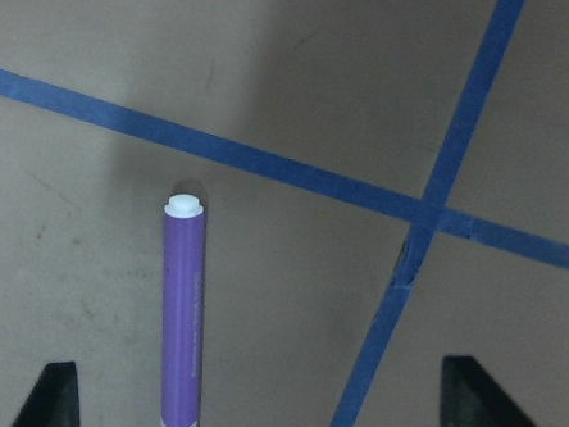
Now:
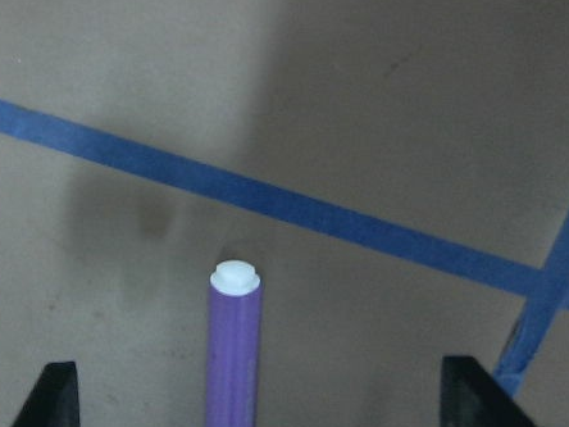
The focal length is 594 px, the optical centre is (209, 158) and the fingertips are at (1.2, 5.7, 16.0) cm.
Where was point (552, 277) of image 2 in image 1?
[429, 206]
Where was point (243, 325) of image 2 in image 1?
[190, 246]
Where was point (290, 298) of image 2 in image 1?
[227, 225]
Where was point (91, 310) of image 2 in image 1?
[71, 238]
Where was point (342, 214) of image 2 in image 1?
[266, 157]
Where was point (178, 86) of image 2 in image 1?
[139, 57]
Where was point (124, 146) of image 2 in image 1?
[97, 105]
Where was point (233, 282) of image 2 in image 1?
[182, 209]
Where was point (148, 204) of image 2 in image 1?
[115, 151]
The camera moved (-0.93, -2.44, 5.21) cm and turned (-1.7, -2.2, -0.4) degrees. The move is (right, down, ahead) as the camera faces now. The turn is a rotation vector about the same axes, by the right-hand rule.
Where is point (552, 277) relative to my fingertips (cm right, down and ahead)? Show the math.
Same point in image 1: (429, 206)
Lens distortion: small
Corrected for the turn = (429, 206) rotated by (1.7, 2.2, 0.4) degrees = (455, 191)
Shift in x = 455 - 552 = -97 px
Pixels from centre = 455 - 209 = 246 px
Depth = (focal length * move right - pixels from centre * move ahead) / shift = (594 * (-0.93) - 246 * 5.21) / (-97) = (-552.42 - 1281.66) / (-97) = -1834.08 / (-97) = 18.9 cm
Right of the camera = (x - centre x) * depth / focal length = (552 - 209) * 18.9 / 594 = 10.9 cm
Down from the camera = (y - centre y) * depth / focal length = (277 - 158) * 18.9 / 594 = 3.8 cm
From the fingertips = (right, down, depth) - fingertips = (10.9, 3.8, 18.9) - (1.2, 5.7, 16.0) = (9.7, -1.9, 2.9) cm
Between the fingers? no
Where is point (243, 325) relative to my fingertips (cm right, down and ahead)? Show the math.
Same point in image 1: (190, 246)
Lens distortion: small
Corrected for the turn = (190, 246) rotated by (1.7, 2.2, 0.4) degrees = (212, 228)
Shift in y = 228 - 325 = -97 px
Pixels from centre = 228 - 158 = 70 px
Depth = (focal length * move down - pixels from centre * move ahead) / shift = (594 * (-2.44) - 70 * 5.21) / (-97) = (-1449.36 - 364.7) / (-97) = -1814.06 / (-97) = 18.7 cm
Right of the camera = (x - centre x) * depth / focal length = (243 - 209) * 18.7 / 594 = 1.1 cm
Down from the camera = (y - centre y) * depth / focal length = (325 - 158) * 18.7 / 594 = 5.3 cm
From the fingertips = (right, down, depth) - fingertips = (1.1, 5.3, 18.7) - (1.2, 5.7, 16.0) = (-0.1, -0.4, 2.7) cm
Between the fingers? no
